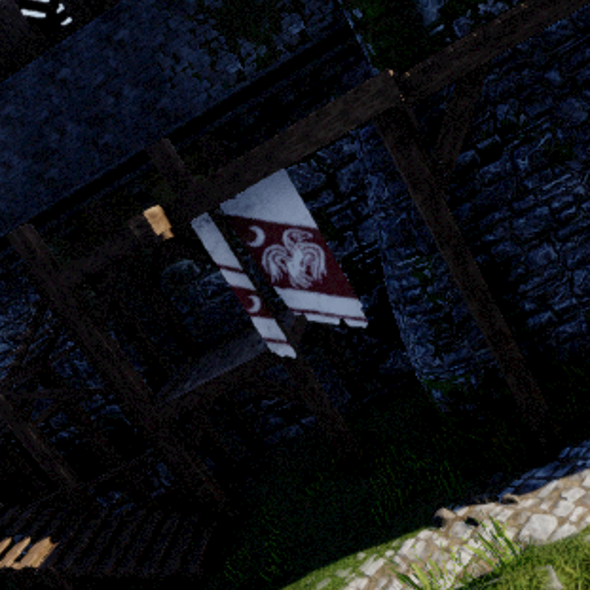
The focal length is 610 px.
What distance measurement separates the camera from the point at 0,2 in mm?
14175

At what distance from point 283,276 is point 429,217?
7.87ft

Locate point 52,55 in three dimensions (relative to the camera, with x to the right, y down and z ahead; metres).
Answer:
(-4.91, -4.90, 13.41)

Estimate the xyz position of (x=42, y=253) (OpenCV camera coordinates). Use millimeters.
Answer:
(-4409, -710, 11405)

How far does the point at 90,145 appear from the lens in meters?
13.8

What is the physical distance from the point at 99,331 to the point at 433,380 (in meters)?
6.26

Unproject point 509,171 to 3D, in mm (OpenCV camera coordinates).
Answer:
(3646, -2060, 9987)

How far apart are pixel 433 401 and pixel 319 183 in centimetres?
560

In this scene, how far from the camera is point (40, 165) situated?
46.3 feet

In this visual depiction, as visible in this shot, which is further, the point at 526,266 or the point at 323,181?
the point at 323,181

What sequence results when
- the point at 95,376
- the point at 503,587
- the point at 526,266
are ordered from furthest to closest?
the point at 95,376, the point at 526,266, the point at 503,587

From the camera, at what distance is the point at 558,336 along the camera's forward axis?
10186 mm

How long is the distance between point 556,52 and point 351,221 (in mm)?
5749

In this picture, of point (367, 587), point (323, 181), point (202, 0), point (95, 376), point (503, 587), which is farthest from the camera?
point (95, 376)

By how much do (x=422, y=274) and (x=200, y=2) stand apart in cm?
720

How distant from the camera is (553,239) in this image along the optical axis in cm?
998

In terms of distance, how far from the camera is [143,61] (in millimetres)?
13177

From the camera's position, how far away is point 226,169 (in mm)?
8582

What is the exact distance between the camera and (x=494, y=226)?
402 inches

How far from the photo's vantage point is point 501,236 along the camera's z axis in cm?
1015

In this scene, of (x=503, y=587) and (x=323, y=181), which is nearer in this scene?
(x=503, y=587)

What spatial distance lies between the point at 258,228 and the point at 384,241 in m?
2.67

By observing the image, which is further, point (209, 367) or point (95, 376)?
point (95, 376)
